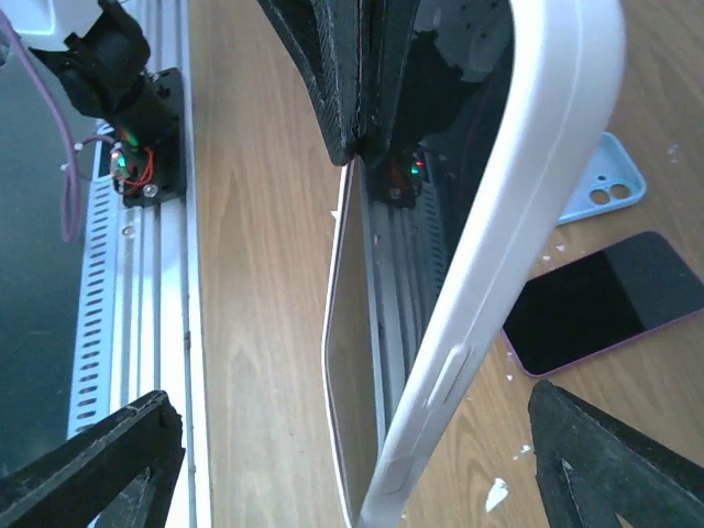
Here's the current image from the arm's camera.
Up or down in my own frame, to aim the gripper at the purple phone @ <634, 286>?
Down.
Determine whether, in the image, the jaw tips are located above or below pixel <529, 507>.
Above.
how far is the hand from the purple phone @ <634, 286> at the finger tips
Around 310 millimeters.
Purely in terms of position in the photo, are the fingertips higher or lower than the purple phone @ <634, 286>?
Lower.
